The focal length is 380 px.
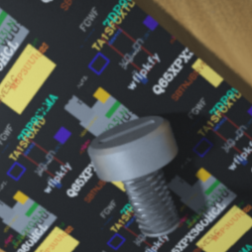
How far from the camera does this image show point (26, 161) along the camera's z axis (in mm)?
187

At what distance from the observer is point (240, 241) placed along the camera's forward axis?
0.22m

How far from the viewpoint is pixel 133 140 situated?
15.7 cm

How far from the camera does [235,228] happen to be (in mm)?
215
